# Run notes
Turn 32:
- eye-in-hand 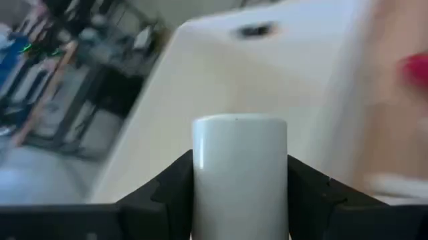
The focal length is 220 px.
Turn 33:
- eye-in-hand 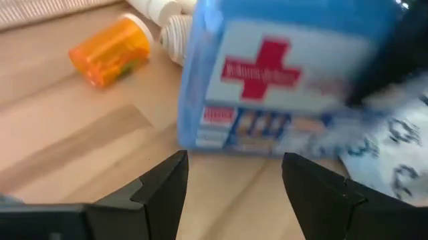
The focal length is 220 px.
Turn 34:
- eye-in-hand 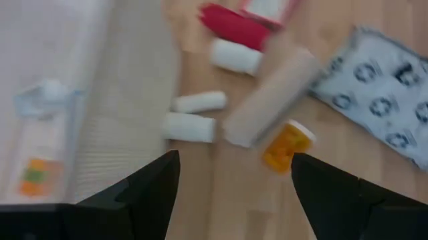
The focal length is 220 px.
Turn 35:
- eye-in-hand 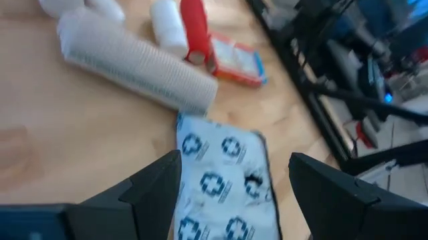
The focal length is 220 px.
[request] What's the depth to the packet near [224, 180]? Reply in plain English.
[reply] The distance from the camera to the packet near [224, 180] is 224 mm.
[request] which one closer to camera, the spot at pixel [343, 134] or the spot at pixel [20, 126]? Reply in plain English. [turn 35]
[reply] Depth-wise, of the spot at pixel [343, 134] and the spot at pixel [20, 126], the nearer is the spot at pixel [20, 126].
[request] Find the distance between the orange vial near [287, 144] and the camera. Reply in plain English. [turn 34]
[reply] The orange vial near [287, 144] sits 300 mm from the camera.
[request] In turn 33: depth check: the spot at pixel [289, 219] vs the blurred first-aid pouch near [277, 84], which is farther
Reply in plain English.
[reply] Measured from the camera, the farther of the spot at pixel [289, 219] and the blurred first-aid pouch near [277, 84] is the spot at pixel [289, 219].
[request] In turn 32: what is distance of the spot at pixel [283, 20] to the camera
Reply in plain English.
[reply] The spot at pixel [283, 20] has a depth from the camera of 270 mm.
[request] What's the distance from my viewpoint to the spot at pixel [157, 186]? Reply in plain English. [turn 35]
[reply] Looking through the camera, the spot at pixel [157, 186] is about 72 mm away.
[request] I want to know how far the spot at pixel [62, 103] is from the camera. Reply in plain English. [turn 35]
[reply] The spot at pixel [62, 103] sits 193 mm from the camera.
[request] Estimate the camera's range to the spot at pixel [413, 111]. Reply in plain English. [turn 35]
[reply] Along the camera's viewing axis, the spot at pixel [413, 111] is 415 mm out.
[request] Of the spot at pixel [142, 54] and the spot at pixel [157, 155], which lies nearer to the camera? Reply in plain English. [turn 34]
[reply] Between the spot at pixel [142, 54] and the spot at pixel [157, 155], the one closer to the camera is the spot at pixel [142, 54].
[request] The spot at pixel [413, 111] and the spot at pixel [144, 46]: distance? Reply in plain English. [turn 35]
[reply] Taking depth into account, the spot at pixel [413, 111] and the spot at pixel [144, 46] are 500 mm apart.
